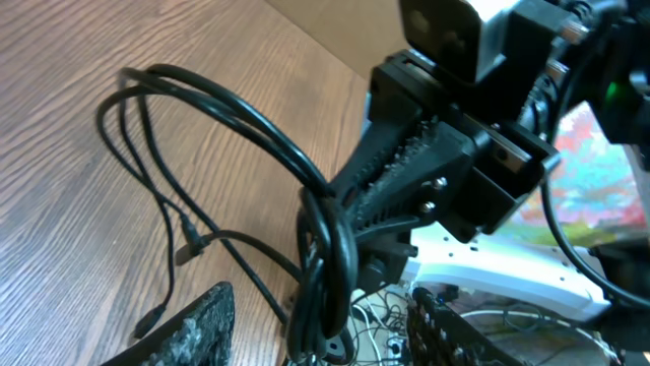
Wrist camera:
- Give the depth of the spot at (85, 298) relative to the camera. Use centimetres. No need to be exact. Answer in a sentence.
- The estimated depth of the spot at (85, 298) from the camera is 31cm.
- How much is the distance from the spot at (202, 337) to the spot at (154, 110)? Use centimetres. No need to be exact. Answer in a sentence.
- The segment joining the spot at (202, 337) and the spot at (154, 110) has a length of 44cm.
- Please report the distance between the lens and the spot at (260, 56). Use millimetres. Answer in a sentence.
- Seen from the camera, the spot at (260, 56) lies at a depth of 631mm.
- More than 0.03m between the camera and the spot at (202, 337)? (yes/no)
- yes
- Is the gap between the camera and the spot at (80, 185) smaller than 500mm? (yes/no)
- yes
